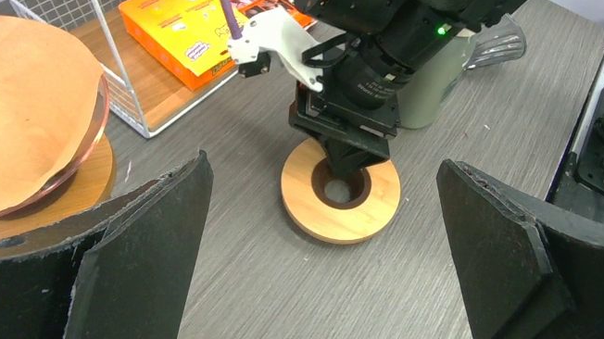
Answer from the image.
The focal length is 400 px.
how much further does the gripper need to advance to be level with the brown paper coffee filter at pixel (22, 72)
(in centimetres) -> Estimated 8.0 centimetres.
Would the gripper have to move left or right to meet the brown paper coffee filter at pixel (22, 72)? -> My answer: left.
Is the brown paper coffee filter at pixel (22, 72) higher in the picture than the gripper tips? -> Yes.
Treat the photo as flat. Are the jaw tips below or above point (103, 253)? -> In the photo, the jaw tips are above point (103, 253).
